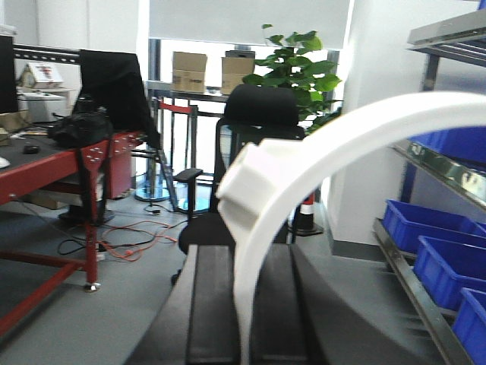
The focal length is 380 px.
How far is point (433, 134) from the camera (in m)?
1.57
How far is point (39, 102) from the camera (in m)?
2.17
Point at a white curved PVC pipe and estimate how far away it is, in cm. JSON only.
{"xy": [272, 175], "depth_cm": 8.5}
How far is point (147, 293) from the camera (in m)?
1.96
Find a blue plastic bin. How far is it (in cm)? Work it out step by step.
Location: (407, 220)
Endpoints: (383, 222), (463, 240)
Span in pixels = sqrt((463 - 383)^2 + (240 - 222)^2) = 82 px
True span ≈ 40.4 cm
Depth = focal length * true span / span in pixels = 380 * 40.4 / 82 = 187.2 cm
